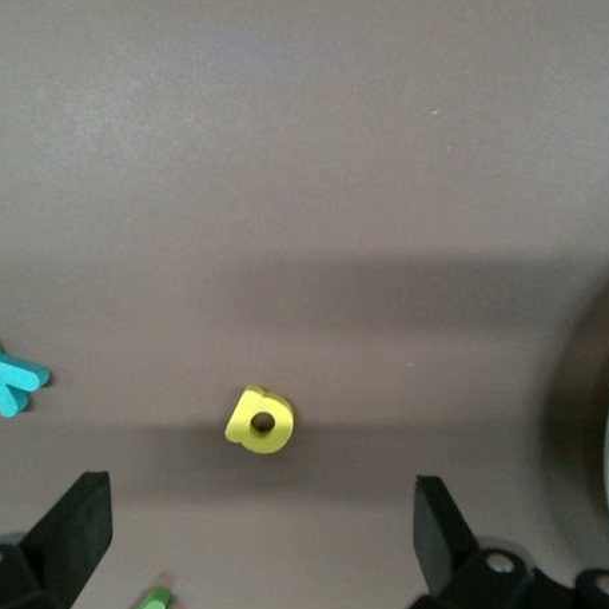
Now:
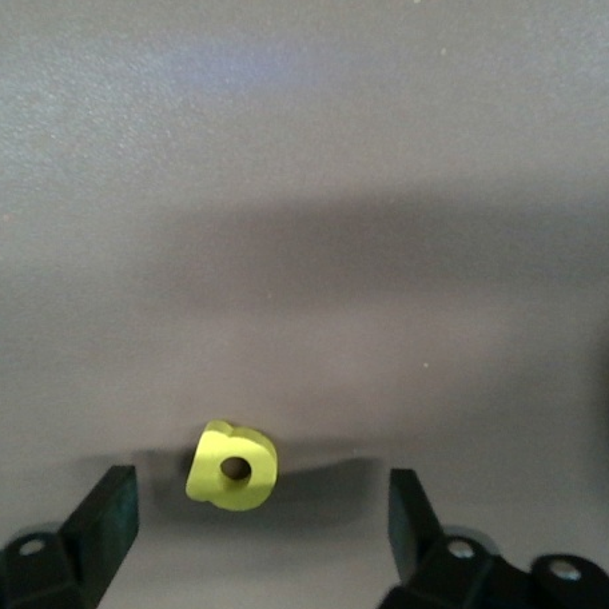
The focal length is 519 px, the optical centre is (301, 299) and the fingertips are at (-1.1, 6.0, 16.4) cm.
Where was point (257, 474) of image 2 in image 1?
[278, 427]
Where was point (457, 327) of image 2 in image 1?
[435, 345]
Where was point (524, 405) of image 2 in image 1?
[478, 406]
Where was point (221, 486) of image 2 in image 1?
[250, 433]
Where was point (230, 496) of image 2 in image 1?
[256, 441]
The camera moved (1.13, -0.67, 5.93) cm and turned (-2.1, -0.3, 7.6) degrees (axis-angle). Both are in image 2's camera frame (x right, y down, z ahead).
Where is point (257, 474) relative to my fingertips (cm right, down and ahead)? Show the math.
Same point in image 1: (278, 427)
Lens distortion: small
With the camera's turn undone = (278, 427) rotated by (2.1, 0.3, -7.6) degrees = (297, 409)
Shift in y = 409 − 474 = -65 px
Pixels from centre = 409 − 299 = 110 px
Depth = (focal length × move down − pixels from centre × move ahead) / shift = (519 × (-0.67) − 110 × 5.93) / (-65) = (-347.73 − 652.3) / (-65) = -1000.03 / (-65) = 15.4 cm
Right of the camera = (x − centre x) × depth / focal length = (257 − 301) × 15.4 / 519 = -1.3 cm
Down from the camera = (y − centre y) × depth / focal length = (474 − 299) × 15.4 / 519 = 5.2 cm
From the fingertips = (right, down, depth) − fingertips = (-1.3, 5.2, 15.4) − (-1.1, 6.0, 16.4) = (-0.2, -0.8, -1.0) cm
Would closing now pinch that exact spot? yes
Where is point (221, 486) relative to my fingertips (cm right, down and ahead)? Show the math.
Same point in image 1: (250, 433)
Lens distortion: small
With the camera's turn undone = (250, 433) rotated by (2.1, 0.3, -7.6) degrees = (270, 418)
Shift in y = 418 − 486 = -68 px
Pixels from centre = 418 − 299 = 119 px
Depth = (focal length × move down − pixels from centre × move ahead) / shift = (519 × (-0.67) − 119 × 5.93) / (-68) = (-347.73 − 705.67) / (-68) = -1053.4 / (-68) = 15.5 cm
Right of the camera = (x − centre x) × depth / focal length = (221 − 301) × 15.5 / 519 = -2.4 cm
Down from the camera = (y − centre y) × depth / focal length = (486 − 299) × 15.5 / 519 = 5.6 cm
From the fingertips = (right, down, depth) − fingertips = (-2.4, 5.6, 15.5) − (-1.1, 6.0, 16.4) = (-1.3, -0.4, -0.9) cm
Would closing now pinch that exact spot? yes
